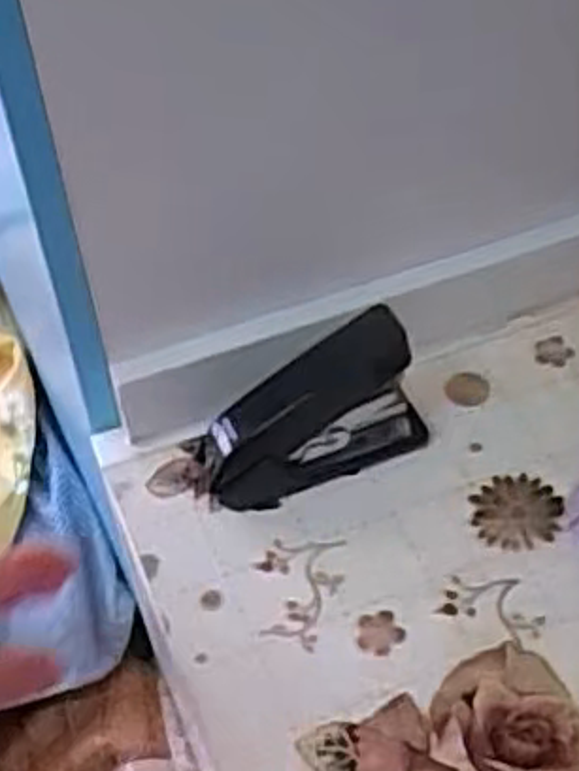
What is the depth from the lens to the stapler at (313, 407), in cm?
63.3
